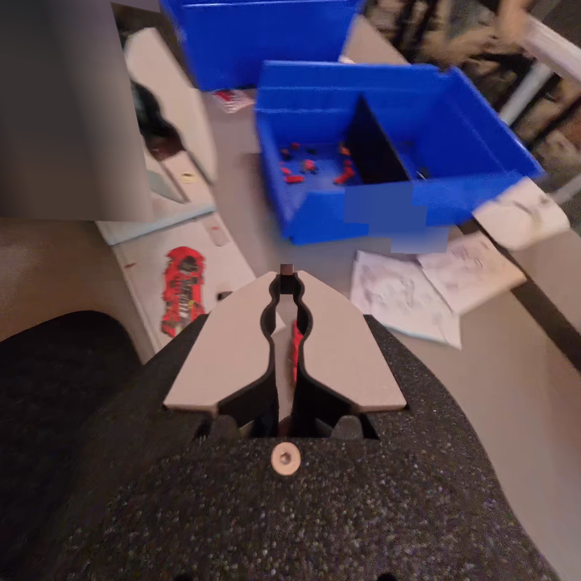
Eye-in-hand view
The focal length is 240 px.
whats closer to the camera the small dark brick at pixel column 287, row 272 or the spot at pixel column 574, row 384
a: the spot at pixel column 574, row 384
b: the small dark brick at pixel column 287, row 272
b
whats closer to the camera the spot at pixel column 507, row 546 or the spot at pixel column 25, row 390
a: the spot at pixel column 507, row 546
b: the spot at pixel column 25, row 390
a
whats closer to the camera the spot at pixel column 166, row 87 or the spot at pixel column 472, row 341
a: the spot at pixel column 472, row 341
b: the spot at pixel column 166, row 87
b
